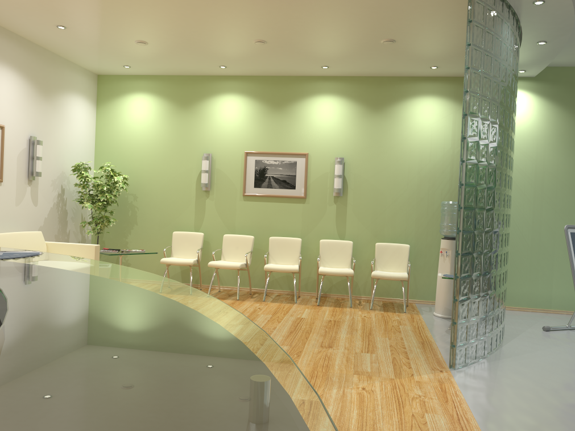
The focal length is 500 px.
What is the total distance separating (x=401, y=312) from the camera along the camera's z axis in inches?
266

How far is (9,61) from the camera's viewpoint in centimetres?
622

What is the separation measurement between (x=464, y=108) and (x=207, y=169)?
4450 millimetres

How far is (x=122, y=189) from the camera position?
817 cm

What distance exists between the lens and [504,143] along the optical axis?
4.94m

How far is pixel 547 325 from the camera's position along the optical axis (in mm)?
6343

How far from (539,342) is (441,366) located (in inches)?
67.1

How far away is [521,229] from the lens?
23.7ft

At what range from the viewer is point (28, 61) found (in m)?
6.56

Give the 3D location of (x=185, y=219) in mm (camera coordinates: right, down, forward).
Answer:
(-1627, 68, 8016)

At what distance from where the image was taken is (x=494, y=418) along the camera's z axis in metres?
3.35

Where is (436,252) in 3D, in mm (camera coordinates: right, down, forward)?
(2192, 540, 7418)

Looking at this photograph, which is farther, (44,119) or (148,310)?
(44,119)

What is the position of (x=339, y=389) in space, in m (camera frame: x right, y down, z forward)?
(0.39, 1.30, 3.75)

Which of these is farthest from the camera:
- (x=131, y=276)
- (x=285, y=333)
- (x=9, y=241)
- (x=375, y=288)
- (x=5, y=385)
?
(x=375, y=288)

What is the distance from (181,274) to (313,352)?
3875mm

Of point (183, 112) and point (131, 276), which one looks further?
point (183, 112)

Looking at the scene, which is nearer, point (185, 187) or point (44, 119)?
point (44, 119)

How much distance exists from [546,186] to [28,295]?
7.48m

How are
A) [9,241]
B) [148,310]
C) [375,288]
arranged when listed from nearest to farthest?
[148,310]
[9,241]
[375,288]

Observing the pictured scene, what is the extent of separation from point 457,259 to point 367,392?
1430 millimetres

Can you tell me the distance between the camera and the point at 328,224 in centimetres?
766

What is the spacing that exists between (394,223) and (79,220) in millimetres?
4876
